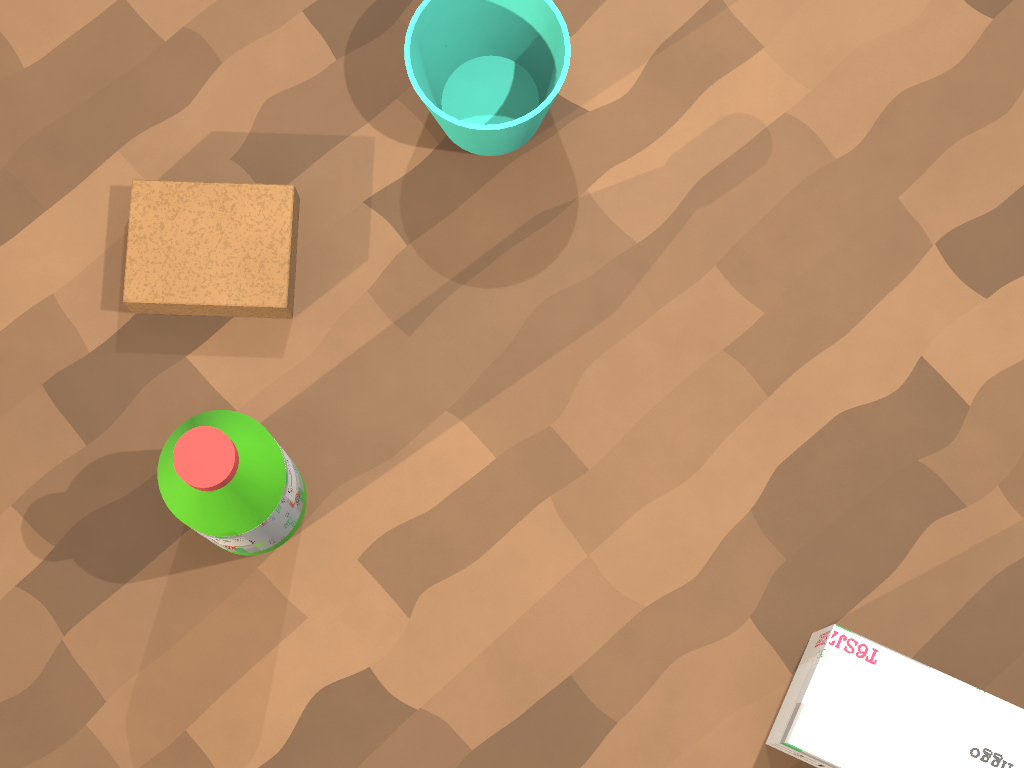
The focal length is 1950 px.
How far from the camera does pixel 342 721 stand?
106.9cm

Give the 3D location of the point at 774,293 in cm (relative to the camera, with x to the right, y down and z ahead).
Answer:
(15.0, -5.2, 111.1)

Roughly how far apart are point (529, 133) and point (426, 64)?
0.069 metres

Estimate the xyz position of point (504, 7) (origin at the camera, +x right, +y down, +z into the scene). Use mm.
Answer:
(-4, -209, 1082)

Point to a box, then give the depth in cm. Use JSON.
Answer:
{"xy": [212, 249], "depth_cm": 108.8}

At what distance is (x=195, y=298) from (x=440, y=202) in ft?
0.498

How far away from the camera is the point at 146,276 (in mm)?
1086

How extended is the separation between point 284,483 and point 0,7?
363 mm

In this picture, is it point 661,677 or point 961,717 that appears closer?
point 961,717

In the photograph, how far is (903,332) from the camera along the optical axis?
1107 mm

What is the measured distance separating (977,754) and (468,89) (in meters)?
0.467

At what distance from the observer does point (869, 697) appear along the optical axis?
0.989m

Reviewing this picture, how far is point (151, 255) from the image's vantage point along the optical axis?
1.088 m

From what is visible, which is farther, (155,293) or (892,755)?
(155,293)

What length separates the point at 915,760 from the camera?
983 mm

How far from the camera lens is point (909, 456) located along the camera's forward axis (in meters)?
1.093

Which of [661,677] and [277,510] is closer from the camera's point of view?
[277,510]

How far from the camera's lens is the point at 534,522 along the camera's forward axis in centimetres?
108.8
